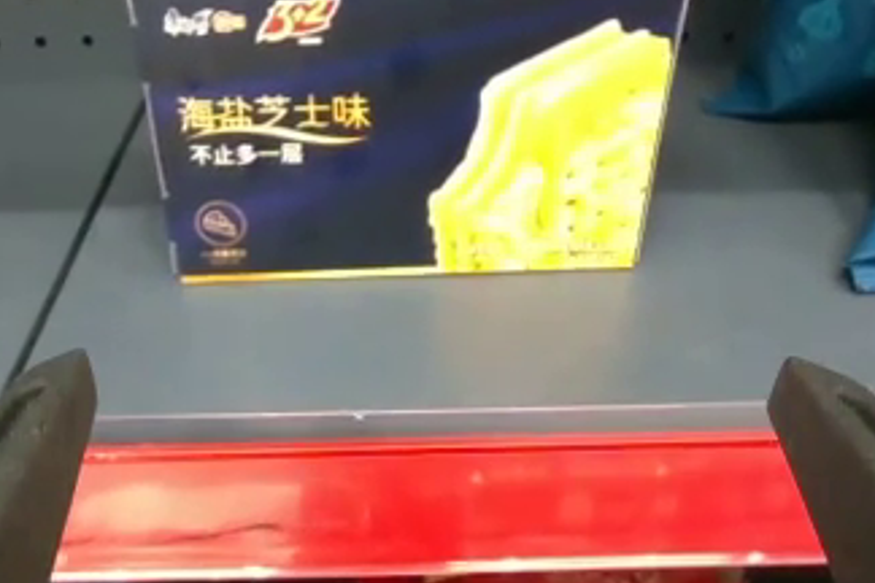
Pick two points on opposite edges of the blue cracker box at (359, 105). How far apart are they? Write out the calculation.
Real span ≈ 17.9 cm
Endpoints: (144, 105), (668, 105)
Span in the image = 668 - 144 = 524 px
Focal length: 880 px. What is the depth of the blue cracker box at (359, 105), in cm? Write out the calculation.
Depth = focal length * real span / span in the image = 880 * 17.9 / 524 = 30.1 cm
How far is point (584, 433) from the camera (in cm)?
26.7
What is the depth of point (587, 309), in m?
0.31
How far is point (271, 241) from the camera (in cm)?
32.8
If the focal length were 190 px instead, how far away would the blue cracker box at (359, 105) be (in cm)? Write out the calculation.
Depth = focal length * real span / span in the image = 190 * 17.9 / 524 = 6.5 cm
